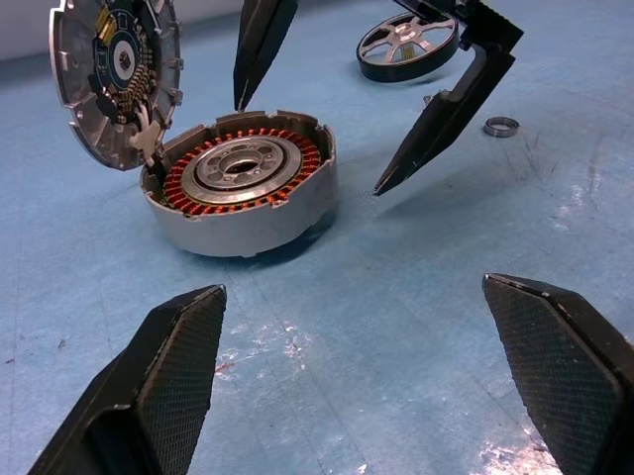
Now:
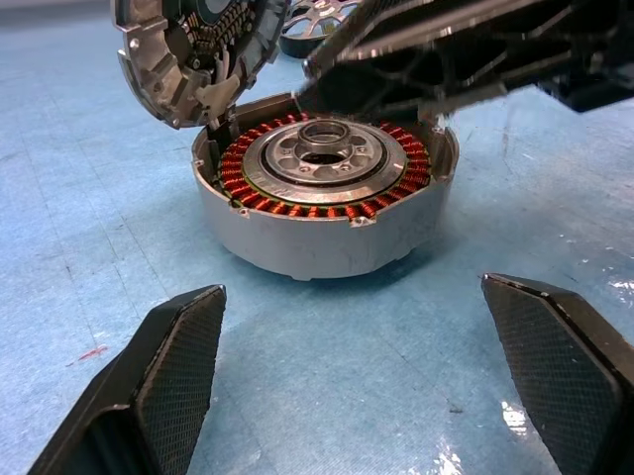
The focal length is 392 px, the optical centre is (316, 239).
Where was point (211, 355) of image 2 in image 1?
on the gripper
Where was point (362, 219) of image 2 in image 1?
[279, 201]
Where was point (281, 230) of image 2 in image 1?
[226, 223]
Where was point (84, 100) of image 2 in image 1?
[9, 171]
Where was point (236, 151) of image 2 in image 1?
[173, 179]
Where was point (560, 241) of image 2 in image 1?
[426, 186]
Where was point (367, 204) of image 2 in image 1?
[281, 191]
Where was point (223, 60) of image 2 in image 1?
[142, 112]
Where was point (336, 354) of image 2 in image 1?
[288, 301]
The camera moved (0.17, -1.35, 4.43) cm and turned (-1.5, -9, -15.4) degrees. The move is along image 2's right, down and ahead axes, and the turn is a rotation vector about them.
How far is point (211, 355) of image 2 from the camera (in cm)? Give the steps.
Match in image 1: it moves with the camera, so can't triangulate
Depth by eye: about 9.5 cm
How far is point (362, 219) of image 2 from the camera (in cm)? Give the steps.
Match in image 1: (279, 201)
Lens distortion: small
With the camera's turn undone = (279, 201) rotated by (1.5, 9, 15.4) degrees = (353, 190)
Parallax in y = 190 - 219 = -29 px
Pixels from centre = 190 - 239 = -49 px
Depth = (focal length * move down - pixels from centre * move ahead) / parallax = (392 * (-1.35) - (-49) * 4.43) / (-29) = (-529.2 - (-217.07)) / (-29) = -312.13 / (-29) = 10.8 cm
